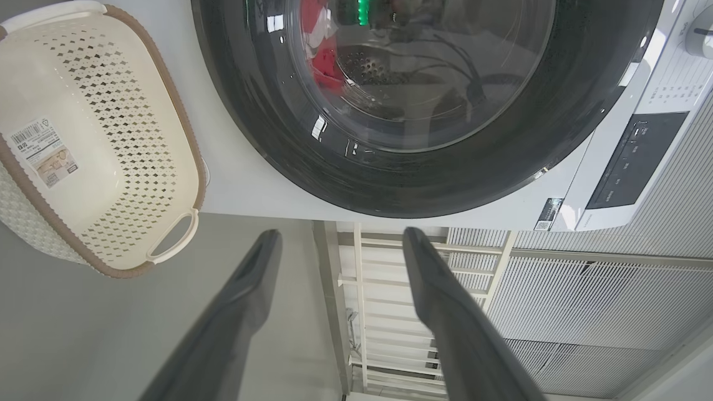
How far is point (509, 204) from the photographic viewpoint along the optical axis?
494 mm

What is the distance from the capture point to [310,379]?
1665 millimetres

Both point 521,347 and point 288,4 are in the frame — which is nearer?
point 288,4

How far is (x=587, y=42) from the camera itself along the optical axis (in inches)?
12.66

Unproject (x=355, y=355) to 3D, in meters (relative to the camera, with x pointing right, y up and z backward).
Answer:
(-0.007, -1.249, -2.398)

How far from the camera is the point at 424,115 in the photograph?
0.447 m

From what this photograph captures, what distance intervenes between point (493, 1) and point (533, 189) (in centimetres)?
26.5

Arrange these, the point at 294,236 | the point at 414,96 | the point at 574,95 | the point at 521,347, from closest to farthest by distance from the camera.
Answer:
1. the point at 574,95
2. the point at 414,96
3. the point at 294,236
4. the point at 521,347

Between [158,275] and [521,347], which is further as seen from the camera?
[521,347]

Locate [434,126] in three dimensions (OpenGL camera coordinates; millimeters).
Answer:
(110, 103, -437)

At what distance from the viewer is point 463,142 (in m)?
0.417

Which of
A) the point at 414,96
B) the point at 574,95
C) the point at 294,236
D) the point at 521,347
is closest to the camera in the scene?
the point at 574,95

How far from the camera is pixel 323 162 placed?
44.6cm

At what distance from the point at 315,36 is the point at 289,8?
0.056 metres

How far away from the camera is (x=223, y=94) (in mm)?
392

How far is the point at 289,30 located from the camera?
0.395 meters

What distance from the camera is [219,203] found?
1.873 ft

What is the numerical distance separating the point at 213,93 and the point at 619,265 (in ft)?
7.118

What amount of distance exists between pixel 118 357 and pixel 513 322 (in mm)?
2298

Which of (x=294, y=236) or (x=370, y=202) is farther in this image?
(x=294, y=236)

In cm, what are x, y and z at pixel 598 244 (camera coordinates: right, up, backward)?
(127.8, -23.5, -161.7)

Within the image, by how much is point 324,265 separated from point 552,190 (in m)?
1.457

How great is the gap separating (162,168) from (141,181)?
1.75 inches
